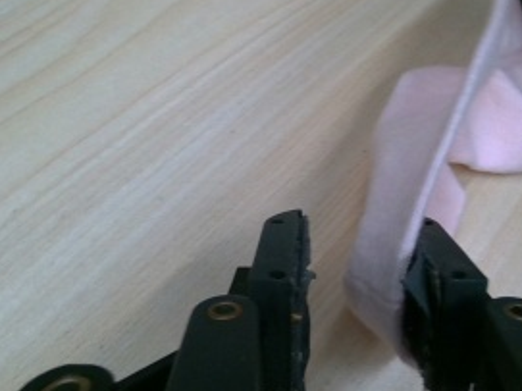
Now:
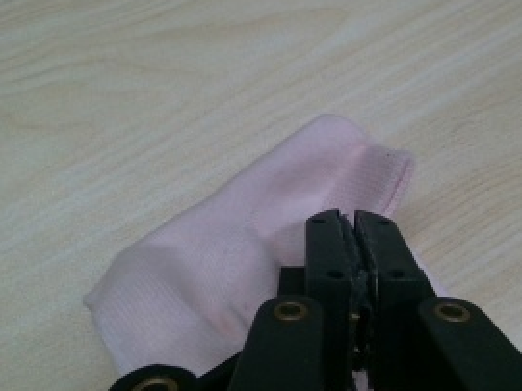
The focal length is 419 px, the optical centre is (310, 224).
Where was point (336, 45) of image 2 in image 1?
out of view
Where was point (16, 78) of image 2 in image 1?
out of view
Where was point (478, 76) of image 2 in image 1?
out of view
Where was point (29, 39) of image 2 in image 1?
out of view
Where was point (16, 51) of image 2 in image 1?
out of view
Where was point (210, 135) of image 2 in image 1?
out of view
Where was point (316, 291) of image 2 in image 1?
on the gripper
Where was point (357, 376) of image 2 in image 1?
on the gripper
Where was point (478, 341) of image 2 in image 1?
on the gripper
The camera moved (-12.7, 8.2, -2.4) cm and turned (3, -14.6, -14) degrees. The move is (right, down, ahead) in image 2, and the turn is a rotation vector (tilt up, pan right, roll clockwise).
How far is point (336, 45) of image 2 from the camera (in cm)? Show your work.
Match in image 1: out of view, so can't triangulate
Depth ≈ 14.3 cm
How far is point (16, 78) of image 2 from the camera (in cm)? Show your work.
Match in image 1: out of view, so can't triangulate
Depth ≈ 13.0 cm
